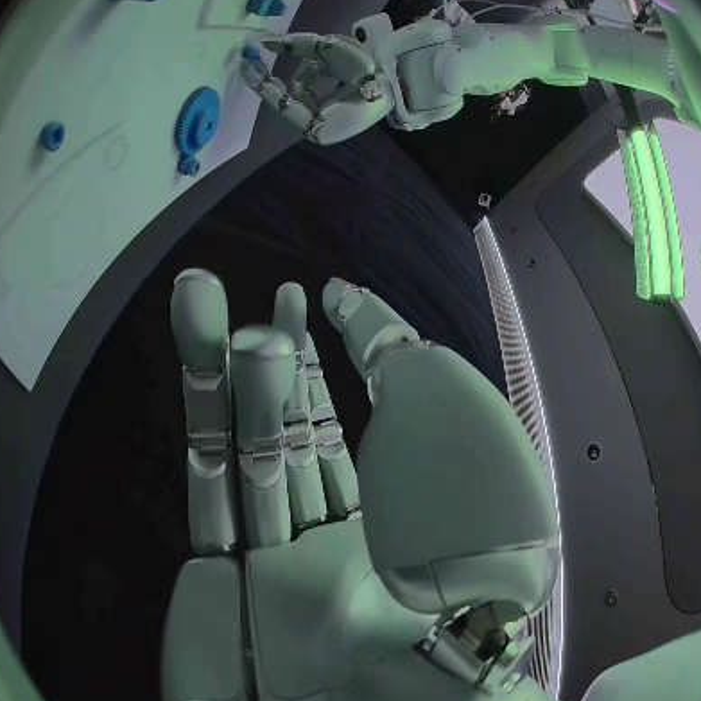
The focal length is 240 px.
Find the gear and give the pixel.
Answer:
[198,119]

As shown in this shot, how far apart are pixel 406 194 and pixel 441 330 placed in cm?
100.1

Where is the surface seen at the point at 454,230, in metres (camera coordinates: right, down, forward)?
(1.037, -1.000, 2.210)

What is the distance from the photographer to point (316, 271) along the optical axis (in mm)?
980

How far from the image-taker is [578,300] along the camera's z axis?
49.85 inches

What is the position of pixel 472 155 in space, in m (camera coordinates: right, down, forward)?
(1.354, -1.845, 2.237)

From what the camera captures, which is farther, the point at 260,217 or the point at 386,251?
the point at 386,251

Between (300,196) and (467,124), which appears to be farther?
(467,124)

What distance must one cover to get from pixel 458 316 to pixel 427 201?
1.016 m

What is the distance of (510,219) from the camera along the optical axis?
87.80 inches

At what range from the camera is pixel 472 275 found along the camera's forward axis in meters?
2.060

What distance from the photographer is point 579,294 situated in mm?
1259

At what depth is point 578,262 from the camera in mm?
1322

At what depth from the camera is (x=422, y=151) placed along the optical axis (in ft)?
7.633

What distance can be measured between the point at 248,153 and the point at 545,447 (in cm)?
186.9

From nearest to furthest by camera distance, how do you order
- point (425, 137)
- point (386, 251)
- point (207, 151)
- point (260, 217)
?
point (207, 151) → point (260, 217) → point (386, 251) → point (425, 137)

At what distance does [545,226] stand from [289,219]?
2272mm

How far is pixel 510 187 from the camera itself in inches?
92.02
